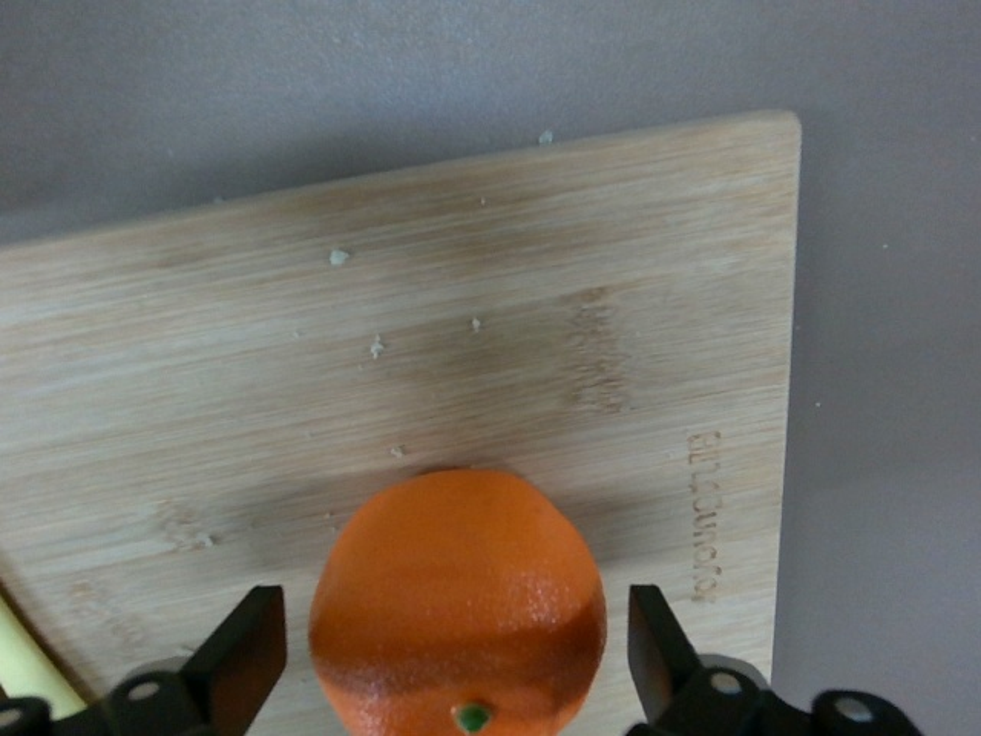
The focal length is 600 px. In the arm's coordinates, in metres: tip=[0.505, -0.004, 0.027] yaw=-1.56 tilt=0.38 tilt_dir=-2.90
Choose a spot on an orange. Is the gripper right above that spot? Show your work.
Orange: at (457, 600)
Where the gripper would land: (455, 553)
Error right in the picture ≈ -0.001 m
Error up in the picture ≈ 0.029 m (as if seen from straight overhead; perspective puts the point's pixel below the landing spot)
Picture right, in the arm's axes = (cos(yaw), sin(yaw)) = (cos(-1.56), sin(-1.56)) = (0.011, -1.000)
Picture up, in the arm's axes = (-sin(yaw), cos(yaw)) = (1.000, 0.011)
Move = error right × picture right + error up × picture up = -0.001 × (0.011, -1.000) + 0.029 × (1.000, 0.011) = (0.029, 0.001) m
Target = tip + move = (0.505, -0.004) + (0.029, 0.001) = (0.534, -0.003) m
Length of the move = √(0.029² + 0.001²) = 0.029 m
Lined up (within 0.02 m)? 0.029 ≥ 0.02, so no
